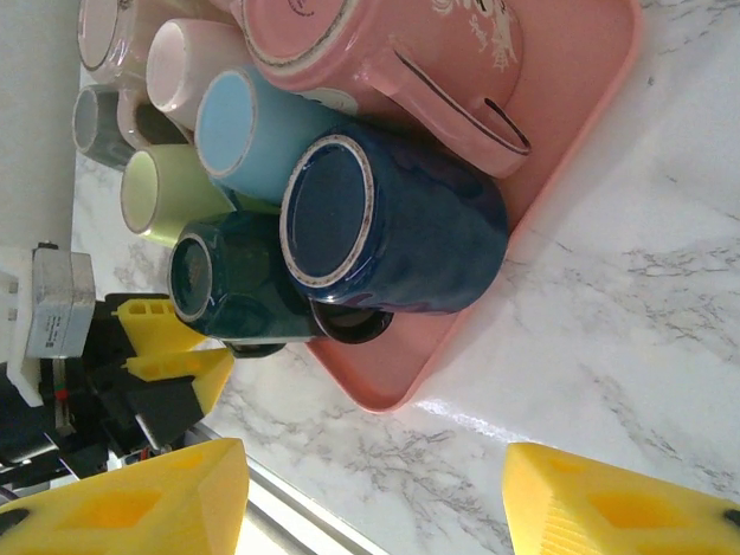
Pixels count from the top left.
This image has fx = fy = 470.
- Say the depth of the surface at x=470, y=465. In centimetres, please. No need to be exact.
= 27
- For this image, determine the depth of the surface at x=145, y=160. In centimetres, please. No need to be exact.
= 30
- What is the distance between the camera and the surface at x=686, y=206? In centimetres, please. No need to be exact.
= 20
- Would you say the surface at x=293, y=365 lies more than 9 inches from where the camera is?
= yes
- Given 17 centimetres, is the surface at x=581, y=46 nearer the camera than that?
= no
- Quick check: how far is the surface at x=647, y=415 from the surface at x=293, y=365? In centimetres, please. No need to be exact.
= 25
